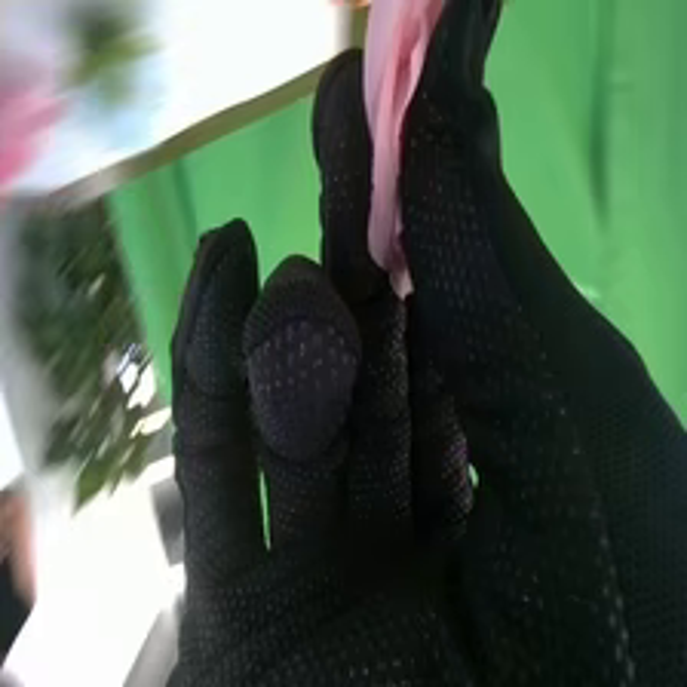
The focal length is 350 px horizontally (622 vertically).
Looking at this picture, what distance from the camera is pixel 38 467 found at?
246.4 cm

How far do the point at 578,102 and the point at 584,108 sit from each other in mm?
24

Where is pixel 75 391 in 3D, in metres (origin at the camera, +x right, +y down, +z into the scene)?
(-2.010, 0.208, 2.540)

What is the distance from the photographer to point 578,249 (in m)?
1.139

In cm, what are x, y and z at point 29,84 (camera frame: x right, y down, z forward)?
(-17.1, -7.8, 18.6)

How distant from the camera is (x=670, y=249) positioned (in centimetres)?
112.9

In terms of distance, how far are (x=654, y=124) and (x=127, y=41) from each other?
144.1 centimetres

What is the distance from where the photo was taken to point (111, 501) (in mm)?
2845

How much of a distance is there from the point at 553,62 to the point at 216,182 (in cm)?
110.9

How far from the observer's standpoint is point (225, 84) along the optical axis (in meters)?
0.296

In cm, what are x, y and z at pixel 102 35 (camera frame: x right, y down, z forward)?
(-12.7, -9.0, 17.9)

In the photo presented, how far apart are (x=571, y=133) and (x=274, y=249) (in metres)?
0.998

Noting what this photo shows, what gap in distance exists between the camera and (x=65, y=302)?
2462mm

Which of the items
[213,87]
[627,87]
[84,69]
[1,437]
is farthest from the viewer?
[1,437]

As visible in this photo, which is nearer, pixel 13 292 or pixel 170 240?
pixel 170 240

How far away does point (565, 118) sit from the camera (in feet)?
3.573

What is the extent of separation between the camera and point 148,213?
3.927 ft

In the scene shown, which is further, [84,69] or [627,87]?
[627,87]

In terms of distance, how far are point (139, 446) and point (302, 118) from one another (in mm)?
2468

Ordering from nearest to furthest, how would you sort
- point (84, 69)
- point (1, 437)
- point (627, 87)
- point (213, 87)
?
point (84, 69), point (213, 87), point (627, 87), point (1, 437)

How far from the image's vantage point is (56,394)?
8.231 ft

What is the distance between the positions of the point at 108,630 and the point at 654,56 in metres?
3.792

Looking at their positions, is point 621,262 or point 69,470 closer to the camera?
point 621,262
